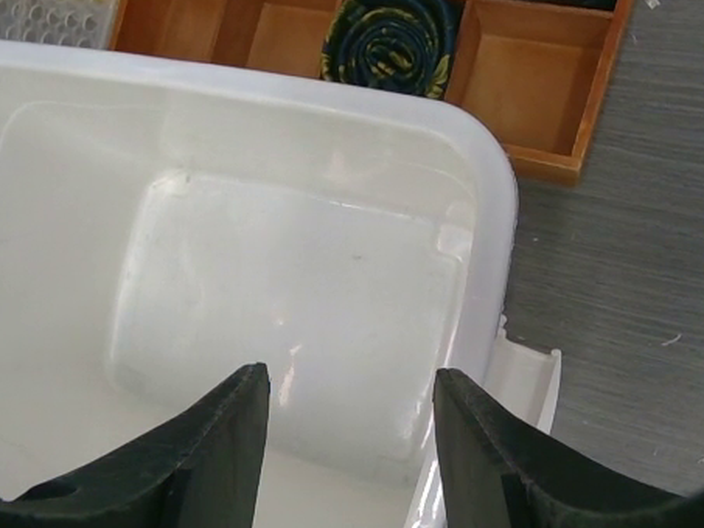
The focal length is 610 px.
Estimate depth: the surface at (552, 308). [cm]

About 38.7 centimeters

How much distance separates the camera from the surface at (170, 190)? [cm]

About 48.8 centimeters

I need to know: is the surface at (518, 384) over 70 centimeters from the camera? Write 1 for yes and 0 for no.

0

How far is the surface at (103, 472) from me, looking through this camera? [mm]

About 80 millimeters

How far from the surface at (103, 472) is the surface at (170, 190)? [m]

About 0.431 meters

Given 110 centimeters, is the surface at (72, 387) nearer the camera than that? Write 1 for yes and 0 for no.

1

